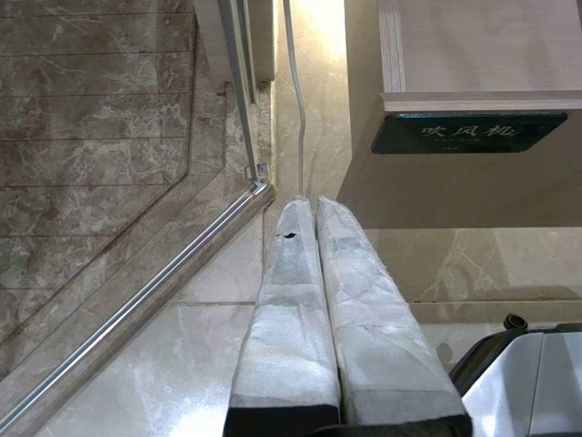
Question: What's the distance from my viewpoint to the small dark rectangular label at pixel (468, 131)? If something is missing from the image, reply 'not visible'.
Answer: Around 253 mm

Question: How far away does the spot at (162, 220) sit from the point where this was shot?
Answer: Around 630 mm

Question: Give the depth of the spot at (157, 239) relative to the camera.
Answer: Around 617 mm

